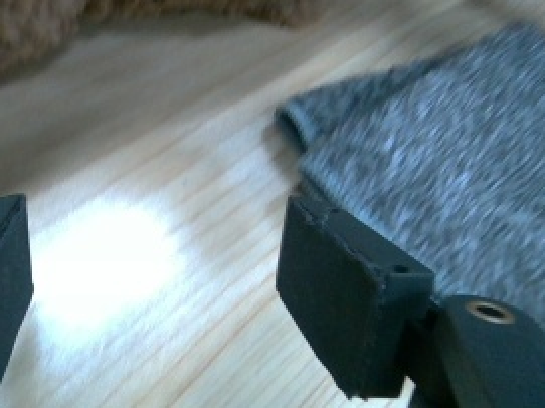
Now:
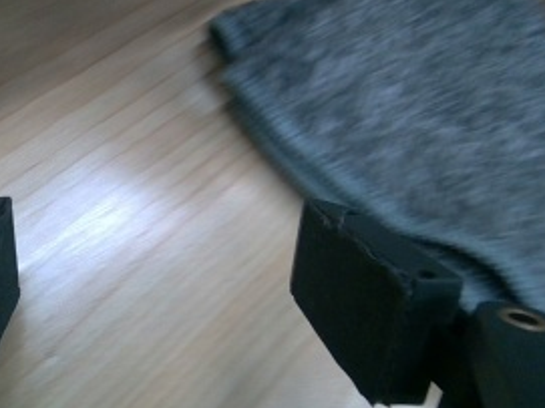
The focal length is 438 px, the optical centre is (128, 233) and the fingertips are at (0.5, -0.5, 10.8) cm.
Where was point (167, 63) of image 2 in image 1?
[238, 146]
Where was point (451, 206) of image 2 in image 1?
[537, 303]
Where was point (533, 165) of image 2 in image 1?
out of view
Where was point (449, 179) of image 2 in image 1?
[530, 274]
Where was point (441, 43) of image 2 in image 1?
[507, 129]
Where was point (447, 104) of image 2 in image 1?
[520, 189]
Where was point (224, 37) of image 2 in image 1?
[297, 125]
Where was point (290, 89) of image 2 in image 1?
[365, 180]
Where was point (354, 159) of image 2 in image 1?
[432, 251]
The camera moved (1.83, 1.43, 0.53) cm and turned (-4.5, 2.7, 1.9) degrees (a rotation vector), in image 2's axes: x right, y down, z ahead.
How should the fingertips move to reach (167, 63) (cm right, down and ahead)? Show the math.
Same point in image 1: (238, 146)
Lens distortion: small
Without the rotation = (238, 146) rotated by (4.5, -2.7, -1.9) degrees = (215, 107)
Shift in x = 215 − 167 = 48 px
Pixels from centre = 215 − 128 = 87 px
Depth = (focal length × move right − pixels from centre × move ahead) / shift = (438 × 1.83 − 87 × 0.53) / 48 = (801.54 − 46.11) / 48 = 755.43 / 48 = 15.7 cm
Right of the camera = (x − centre x) × depth / focal length = (167 − 128) × 15.7 / 438 = 1.4 cm
Down from the camera = (y − centre y) × depth / focal length = (63 − 233) × 15.7 / 438 = -6.1 cm
From the fingertips = (right, down, depth) − fingertips = (1.4, -6.1, 15.7) − (0.5, -0.5, 10.8) = (0.9, -5.6, 4.9) cm
Would closing now pinch that exact spot? no
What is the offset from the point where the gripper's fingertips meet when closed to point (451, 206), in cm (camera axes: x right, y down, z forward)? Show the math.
Same point in image 1: (537, 303)
Lens distortion: small
Without the rotation = (537, 303) rotated by (4.5, -2.7, -1.9) degrees = (498, 253)
Shift in x = 498 − 451 = 47 px
Pixels from centre = 498 − 128 = 370 px
Depth = (focal length × move right − pixels from centre × move ahead) / shift = (438 × 1.83 − 370 × 0.53) / 47 = (801.54 − 196.1) / 47 = 605.44 / 47 = 12.9 cm
Right of the camera = (x − centre x) × depth / focal length = (451 − 128) × 12.9 / 438 = 9.5 cm
Down from the camera = (y − centre y) × depth / focal length = (206 − 233) × 12.9 / 438 = -0.8 cm
From the fingertips = (right, down, depth) − fingertips = (9.5, -0.8, 12.9) − (0.5, -0.5, 10.8) = (9.0, -0.3, 2.1) cm
Would closing now pinch that exact spot? no
